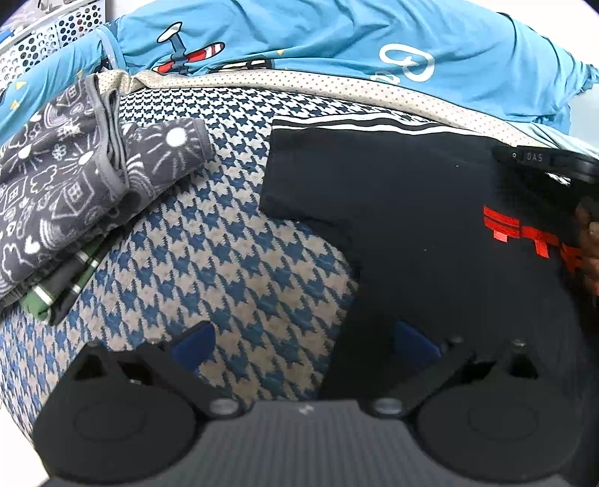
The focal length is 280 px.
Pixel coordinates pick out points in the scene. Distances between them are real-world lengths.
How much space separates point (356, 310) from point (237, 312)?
0.08 m

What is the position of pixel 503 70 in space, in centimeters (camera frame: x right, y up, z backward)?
(25.4, 24.1, -22.8)

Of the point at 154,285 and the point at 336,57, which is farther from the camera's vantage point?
the point at 336,57

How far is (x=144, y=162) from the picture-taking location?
0.18m

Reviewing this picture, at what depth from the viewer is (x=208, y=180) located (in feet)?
0.80

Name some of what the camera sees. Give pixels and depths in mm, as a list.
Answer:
- blue-and-cream houndstooth cover (210, 270): 194 mm

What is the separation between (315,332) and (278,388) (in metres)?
0.04

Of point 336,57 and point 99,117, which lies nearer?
point 99,117

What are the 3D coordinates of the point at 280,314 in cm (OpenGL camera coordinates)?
(-1.6, -3.6, -17.8)

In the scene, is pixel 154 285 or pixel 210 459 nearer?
pixel 210 459

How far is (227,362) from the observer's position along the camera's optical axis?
160 mm

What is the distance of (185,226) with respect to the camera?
0.22 m

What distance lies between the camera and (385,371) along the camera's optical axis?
0.484 ft

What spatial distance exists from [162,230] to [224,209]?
0.06 m

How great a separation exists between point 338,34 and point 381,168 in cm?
22.0

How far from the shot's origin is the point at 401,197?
0.21 metres

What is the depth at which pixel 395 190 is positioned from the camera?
0.22 meters

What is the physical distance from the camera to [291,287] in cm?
18.8
